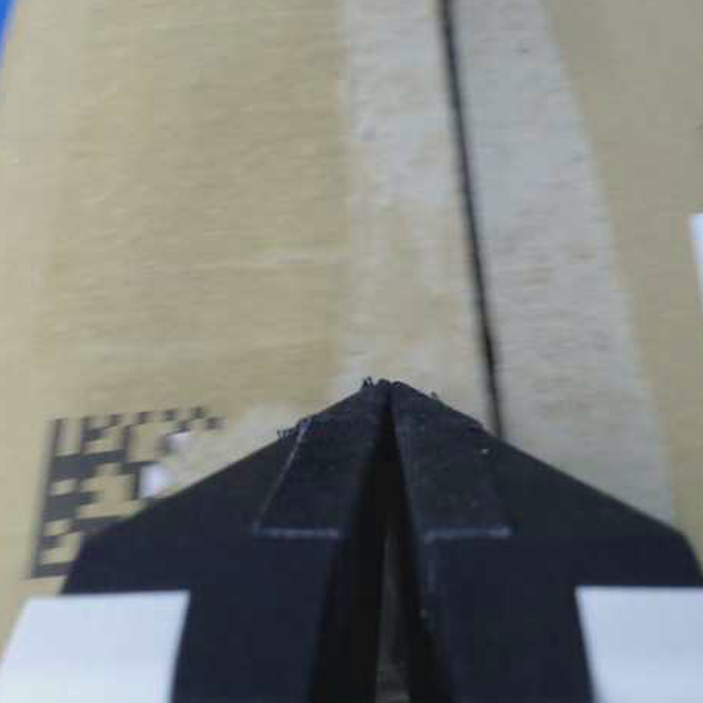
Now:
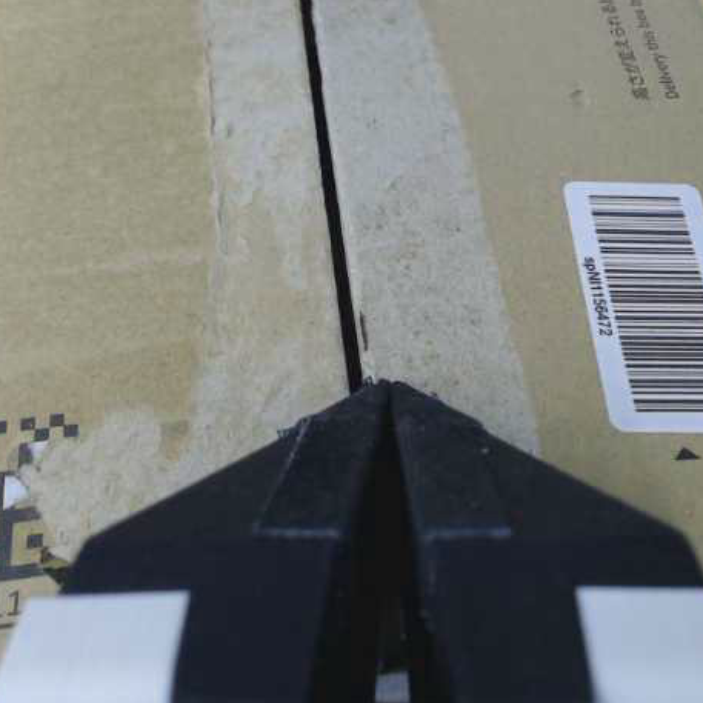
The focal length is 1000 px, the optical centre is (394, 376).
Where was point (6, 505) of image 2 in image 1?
[151, 493]
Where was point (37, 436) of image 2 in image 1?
[180, 427]
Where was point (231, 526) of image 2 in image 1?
on the gripper
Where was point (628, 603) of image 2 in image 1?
on the gripper
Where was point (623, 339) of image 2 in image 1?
out of view
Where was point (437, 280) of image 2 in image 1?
[568, 302]
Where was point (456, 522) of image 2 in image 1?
on the gripper
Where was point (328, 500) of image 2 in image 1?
on the gripper
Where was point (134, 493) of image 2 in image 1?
hidden
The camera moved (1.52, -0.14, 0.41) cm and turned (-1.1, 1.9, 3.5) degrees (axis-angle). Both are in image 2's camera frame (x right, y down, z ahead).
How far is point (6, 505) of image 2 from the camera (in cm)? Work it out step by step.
In image 1: (151, 493)
Lens distortion: small
Corrected for the turn = (151, 493) rotated by (1.1, -1.9, -3.5) degrees = (123, 490)
Parallax in x = 123 - 6 = 117 px
Pixels from centre = 123 - 394 = -271 px
Depth = (focal length × move right - pixels from centre × move ahead) / parallax = (1000 × 1.52 - (-271) × 0.41) / 117 = (1520 - (-111.11)) / 117 = 1631.11 / 117 = 13.9 cm
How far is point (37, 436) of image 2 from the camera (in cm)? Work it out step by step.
In image 1: (180, 427)
Lens distortion: small
Corrected for the turn = (180, 427) rotated by (1.1, -1.9, -3.5) degrees = (148, 422)
Parallax in x = 148 - 37 = 111 px
Pixels from centre = 148 - 394 = -246 px
Depth = (focal length × move right - pixels from centre × move ahead) / parallax = (1000 × 1.52 - (-246) × 0.41) / 111 = (1520 - (-100.86)) / 111 = 1620.86 / 111 = 14.6 cm
